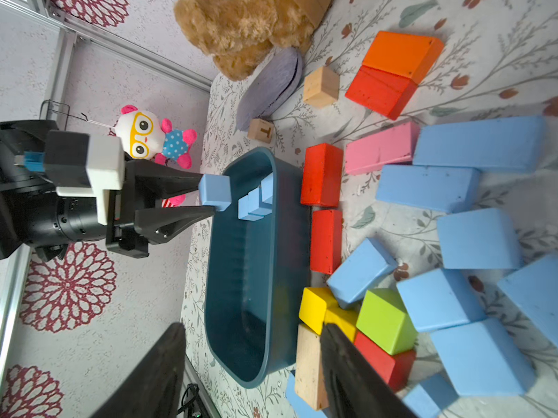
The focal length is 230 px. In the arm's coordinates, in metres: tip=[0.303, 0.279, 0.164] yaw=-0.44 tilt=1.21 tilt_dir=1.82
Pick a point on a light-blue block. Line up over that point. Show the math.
Light-blue block: pixel (487, 366)
Where the gripper would land: (413, 324)
Gap right in the image ≈ 0.032 m
Gap up in the image ≈ -0.016 m
Image right, in the arm's axes = (cos(yaw), sin(yaw)) = (cos(-0.44), sin(-0.44)) = (0.905, -0.426)
Image up, in the arm's axes = (-sin(yaw), cos(yaw)) = (0.426, 0.905)
Move = gap right * image right + gap up * image up = 0.032 * (0.905, -0.426) + (-0.016) * (0.426, 0.905) = (0.022, -0.028) m
Goal = tip + move = (0.303, 0.279) + (0.022, -0.028) = (0.325, 0.251) m
Length of the move = sqrt(0.022^2 + (-0.028)^2) = 0.036 m
Lined up before moving (within 0.02 m)? 0.036 >= 0.02, so no
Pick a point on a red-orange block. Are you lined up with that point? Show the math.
Red-orange block: pixel (322, 175)
Where the gripper would land: (413, 324)
Gap right in the image ≈ -0.059 m
Gap up in the image ≈ 0.125 m
Image right, in the arm's axes = (cos(yaw), sin(yaw)) = (cos(-0.44), sin(-0.44)) = (0.905, -0.426)
Image up, in the arm's axes = (-sin(yaw), cos(yaw)) = (0.426, 0.905)
Move = gap right * image right + gap up * image up = -0.059 * (0.905, -0.426) + 0.125 * (0.426, 0.905) = (0.000, 0.138) m
Goal = tip + move = (0.303, 0.279) + (0.000, 0.138) = (0.303, 0.417) m
Length of the move = sqrt(0.000^2 + 0.138^2) = 0.138 m
Lined up (within 0.02 m)? 0.138 >= 0.02, so no
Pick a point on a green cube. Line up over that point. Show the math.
Green cube: pixel (385, 323)
Where the gripper would land: (413, 324)
Gap right in the image ≈ -0.020 m
Gap up in the image ≈ 0.000 m
Image right, in the arm's axes = (cos(yaw), sin(yaw)) = (cos(-0.44), sin(-0.44)) = (0.905, -0.426)
Image up, in the arm's axes = (-sin(yaw), cos(yaw)) = (0.426, 0.905)
Move = gap right * image right + gap up * image up = -0.020 * (0.905, -0.426) + 0.000 * (0.426, 0.905) = (-0.018, 0.009) m
Goal = tip + move = (0.303, 0.279) + (-0.018, 0.009) = (0.285, 0.288) m
Length of the move = sqrt((-0.018)^2 + 0.009^2) = 0.02012 m
Lined up before moving (within 0.02 m)? 0.02012 >= 0.02, so no
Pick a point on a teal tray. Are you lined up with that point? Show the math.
Teal tray: pixel (259, 251)
Where the gripper would land: (413, 324)
Gap right in the image ≈ -0.215 m
Gap up in the image ≈ 0.076 m
Image right, in the arm's axes = (cos(yaw), sin(yaw)) = (cos(-0.44), sin(-0.44)) = (0.905, -0.426)
Image up, in the arm's axes = (-sin(yaw), cos(yaw)) = (0.426, 0.905)
Move = gap right * image right + gap up * image up = -0.215 * (0.905, -0.426) + 0.076 * (0.426, 0.905) = (-0.162, 0.160) m
Goal = tip + move = (0.303, 0.279) + (-0.162, 0.160) = (0.141, 0.439) m
Length of the move = sqrt((-0.162)^2 + 0.160^2) = 0.228 m
Lined up (within 0.02 m)? 0.228 >= 0.02, so no
